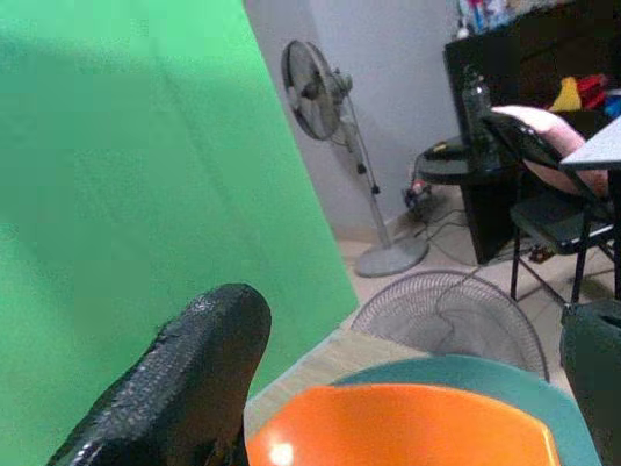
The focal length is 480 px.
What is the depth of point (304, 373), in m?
0.435
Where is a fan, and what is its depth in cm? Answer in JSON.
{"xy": [439, 313], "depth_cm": 91.3}
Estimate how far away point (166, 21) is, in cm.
33.1
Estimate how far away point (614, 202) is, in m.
0.773
